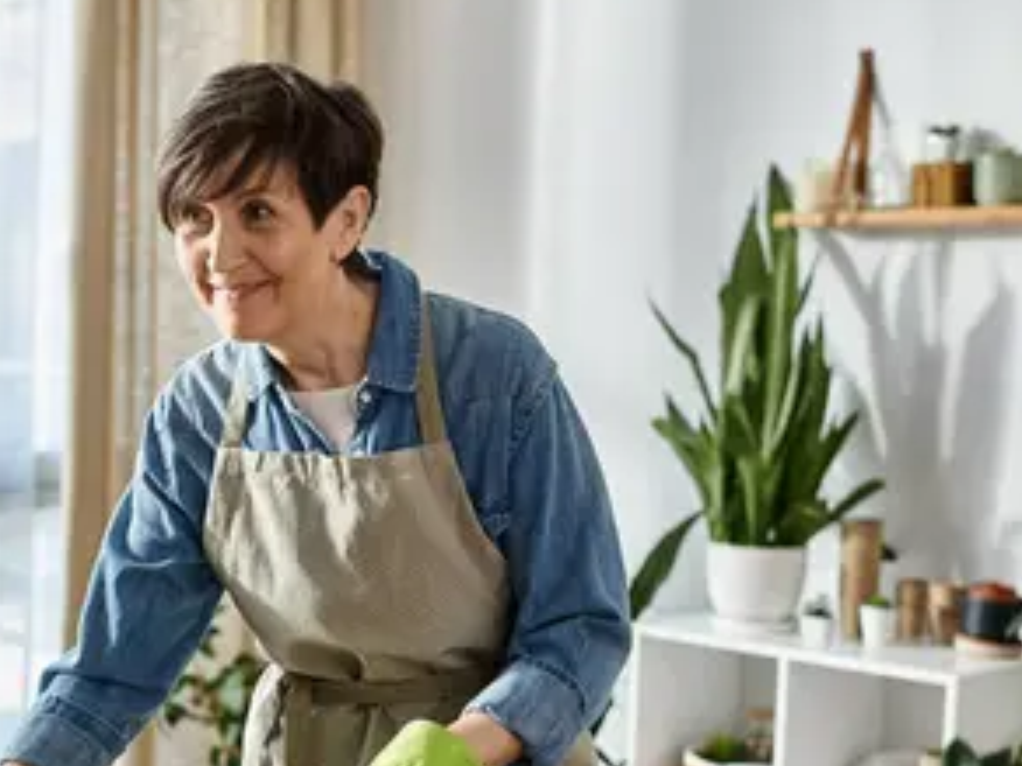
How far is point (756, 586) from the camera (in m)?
4.078
